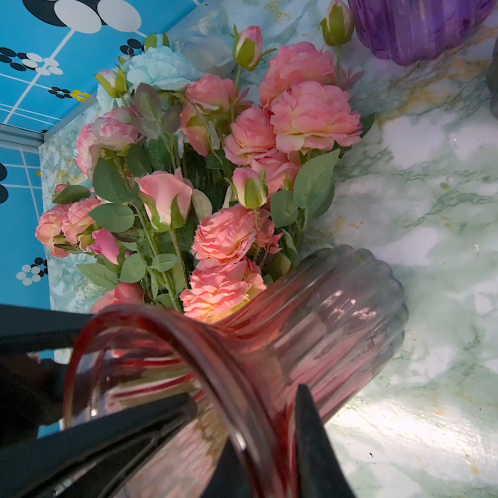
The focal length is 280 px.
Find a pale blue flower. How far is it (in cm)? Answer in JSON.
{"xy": [159, 68], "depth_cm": 24.9}
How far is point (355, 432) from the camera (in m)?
0.27
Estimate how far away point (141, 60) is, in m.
0.25
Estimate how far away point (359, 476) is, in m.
0.26
